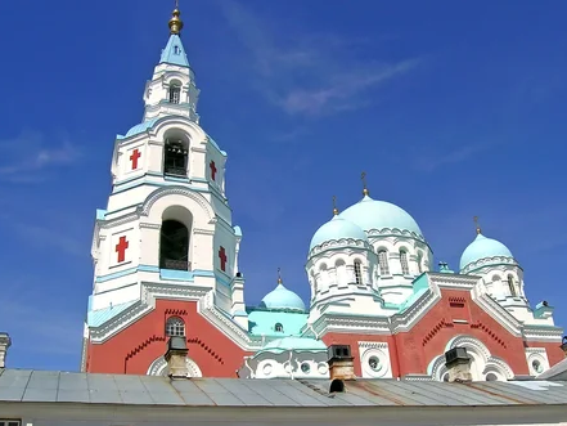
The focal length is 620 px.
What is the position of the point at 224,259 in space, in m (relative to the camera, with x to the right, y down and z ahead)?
(-2.57, 2.03, 27.33)

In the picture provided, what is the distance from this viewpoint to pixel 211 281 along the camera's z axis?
25560 millimetres

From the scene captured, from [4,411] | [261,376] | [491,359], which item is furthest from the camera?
[491,359]

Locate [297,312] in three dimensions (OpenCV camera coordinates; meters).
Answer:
(0.70, 4.90, 30.66)

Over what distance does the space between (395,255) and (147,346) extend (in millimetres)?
16003

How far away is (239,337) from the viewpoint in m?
24.7

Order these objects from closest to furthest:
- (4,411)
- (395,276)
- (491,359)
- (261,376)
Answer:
(4,411), (261,376), (491,359), (395,276)

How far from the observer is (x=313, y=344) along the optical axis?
24733mm

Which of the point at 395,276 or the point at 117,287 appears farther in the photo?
the point at 395,276

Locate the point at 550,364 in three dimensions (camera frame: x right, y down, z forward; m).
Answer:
(13.16, 7.47, 29.75)

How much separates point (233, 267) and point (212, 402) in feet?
50.6

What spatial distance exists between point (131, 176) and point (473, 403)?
18.6 m

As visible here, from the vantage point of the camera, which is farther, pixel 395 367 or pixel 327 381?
pixel 395 367

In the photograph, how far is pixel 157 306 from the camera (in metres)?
24.3

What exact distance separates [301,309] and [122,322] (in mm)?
12251

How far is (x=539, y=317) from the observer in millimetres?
35120

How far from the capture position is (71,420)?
11.2 metres

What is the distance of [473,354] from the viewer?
2770 centimetres

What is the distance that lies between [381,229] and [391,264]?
220 cm

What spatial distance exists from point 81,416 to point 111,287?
14.3 meters

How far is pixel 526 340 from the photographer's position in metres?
30.2

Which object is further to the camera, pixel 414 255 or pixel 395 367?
pixel 414 255

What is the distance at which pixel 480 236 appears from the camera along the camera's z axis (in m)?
40.2
